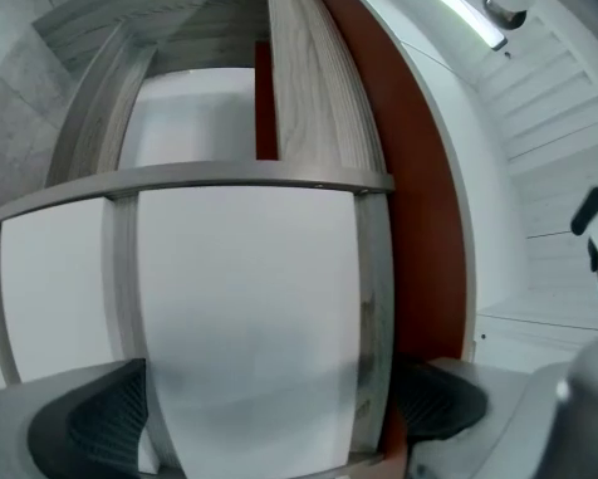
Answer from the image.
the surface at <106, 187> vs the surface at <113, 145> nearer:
The surface at <106, 187>
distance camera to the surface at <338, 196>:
11.1 centimetres
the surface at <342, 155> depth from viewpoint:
12.3 centimetres
